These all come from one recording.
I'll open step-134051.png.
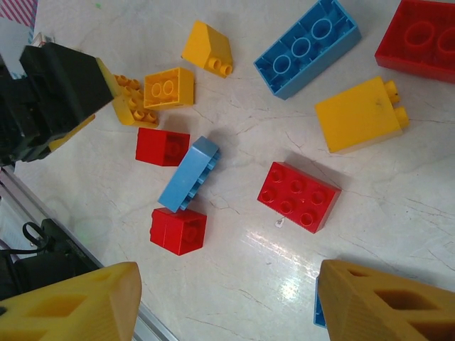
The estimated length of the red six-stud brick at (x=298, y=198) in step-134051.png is 4.9 cm.
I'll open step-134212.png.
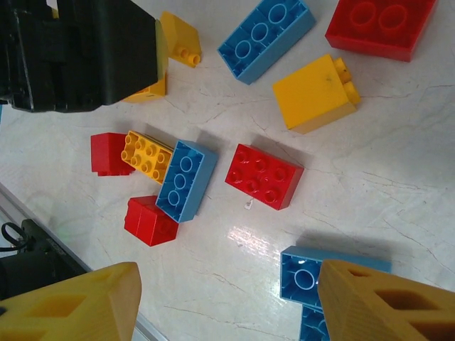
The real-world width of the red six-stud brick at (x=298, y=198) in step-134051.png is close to 3.4 cm.
